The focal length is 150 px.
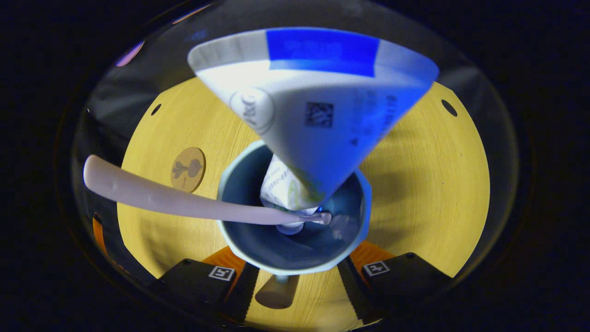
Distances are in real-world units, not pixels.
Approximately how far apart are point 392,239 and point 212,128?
332 mm

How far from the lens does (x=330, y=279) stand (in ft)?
0.43

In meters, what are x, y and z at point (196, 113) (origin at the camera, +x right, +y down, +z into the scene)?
(-0.214, -0.137, 0.243)

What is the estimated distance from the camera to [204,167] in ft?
0.65

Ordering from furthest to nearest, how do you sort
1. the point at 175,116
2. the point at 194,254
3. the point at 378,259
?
the point at 175,116
the point at 194,254
the point at 378,259

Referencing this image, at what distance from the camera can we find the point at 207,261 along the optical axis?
2.64 inches

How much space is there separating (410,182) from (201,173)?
0.981 ft

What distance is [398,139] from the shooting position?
173 mm

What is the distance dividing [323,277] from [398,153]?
20.8 cm

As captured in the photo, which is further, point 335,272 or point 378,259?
point 335,272

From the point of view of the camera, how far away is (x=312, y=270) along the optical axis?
2.20 inches

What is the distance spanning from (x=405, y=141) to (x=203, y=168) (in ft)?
1.01

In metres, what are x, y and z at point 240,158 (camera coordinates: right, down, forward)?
(-0.033, -0.008, 0.083)

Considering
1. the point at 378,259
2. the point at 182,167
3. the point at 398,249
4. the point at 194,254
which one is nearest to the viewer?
the point at 378,259

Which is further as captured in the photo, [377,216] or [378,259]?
[377,216]

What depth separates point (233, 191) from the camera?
0.283 feet

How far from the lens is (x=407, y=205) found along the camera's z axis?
145 mm

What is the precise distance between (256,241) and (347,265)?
0.06 m

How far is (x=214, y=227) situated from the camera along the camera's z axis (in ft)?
0.55

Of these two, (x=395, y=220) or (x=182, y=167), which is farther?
(x=182, y=167)

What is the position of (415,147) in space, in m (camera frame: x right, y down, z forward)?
(0.178, -0.038, 0.165)

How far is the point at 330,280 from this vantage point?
13.0cm

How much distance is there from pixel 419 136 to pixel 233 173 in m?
0.26
